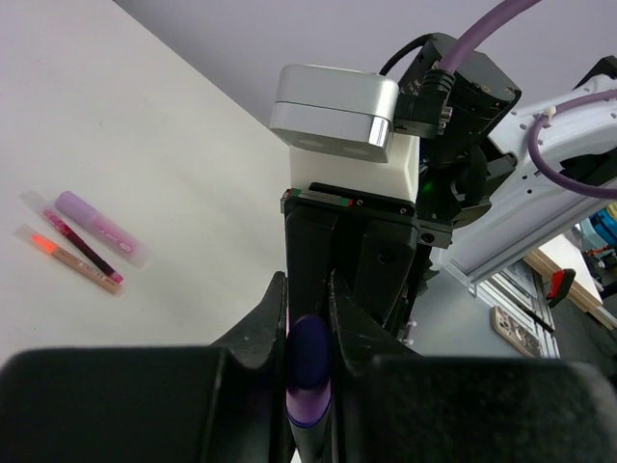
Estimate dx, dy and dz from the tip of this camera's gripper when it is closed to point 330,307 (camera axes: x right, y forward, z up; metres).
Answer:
(0.006, -0.037, -0.003)

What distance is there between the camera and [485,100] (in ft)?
0.618

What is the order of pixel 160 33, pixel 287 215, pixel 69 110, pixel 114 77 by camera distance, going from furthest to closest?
1. pixel 160 33
2. pixel 114 77
3. pixel 69 110
4. pixel 287 215

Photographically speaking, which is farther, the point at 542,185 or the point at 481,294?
the point at 481,294

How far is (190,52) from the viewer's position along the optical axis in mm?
799

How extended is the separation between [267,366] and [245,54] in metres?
0.812

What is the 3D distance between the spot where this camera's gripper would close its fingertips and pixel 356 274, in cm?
2.5

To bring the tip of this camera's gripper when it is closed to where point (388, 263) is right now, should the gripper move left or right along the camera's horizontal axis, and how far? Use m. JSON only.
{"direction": "right", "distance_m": 0.032}

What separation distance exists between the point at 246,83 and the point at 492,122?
679 millimetres

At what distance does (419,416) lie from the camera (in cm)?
3.1

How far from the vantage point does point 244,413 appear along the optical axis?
5.4cm

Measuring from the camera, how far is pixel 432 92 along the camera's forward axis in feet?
0.427

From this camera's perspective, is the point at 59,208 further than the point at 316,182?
Yes

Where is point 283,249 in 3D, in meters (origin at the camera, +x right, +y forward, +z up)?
(-0.047, 0.591, -0.025)

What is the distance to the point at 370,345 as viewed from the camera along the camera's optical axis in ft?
0.259

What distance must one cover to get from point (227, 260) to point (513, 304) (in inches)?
29.31

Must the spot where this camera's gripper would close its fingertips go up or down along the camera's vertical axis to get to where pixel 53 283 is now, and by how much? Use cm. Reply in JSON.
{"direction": "down", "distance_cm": 3.2}

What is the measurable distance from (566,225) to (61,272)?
825 millimetres

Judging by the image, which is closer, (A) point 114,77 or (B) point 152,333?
(B) point 152,333

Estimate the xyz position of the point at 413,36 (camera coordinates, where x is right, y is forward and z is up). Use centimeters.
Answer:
(17.3, 65.6, 34.4)

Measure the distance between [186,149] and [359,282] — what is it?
1.681 ft

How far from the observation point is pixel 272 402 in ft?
0.234

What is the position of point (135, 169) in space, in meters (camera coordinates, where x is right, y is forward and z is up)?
(-0.246, 0.517, 0.088)

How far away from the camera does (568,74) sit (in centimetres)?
61.4

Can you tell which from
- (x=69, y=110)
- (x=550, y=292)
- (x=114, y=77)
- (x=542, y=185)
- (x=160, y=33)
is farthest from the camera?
(x=550, y=292)

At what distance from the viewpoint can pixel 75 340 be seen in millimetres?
358

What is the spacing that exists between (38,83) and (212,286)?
14.50 inches
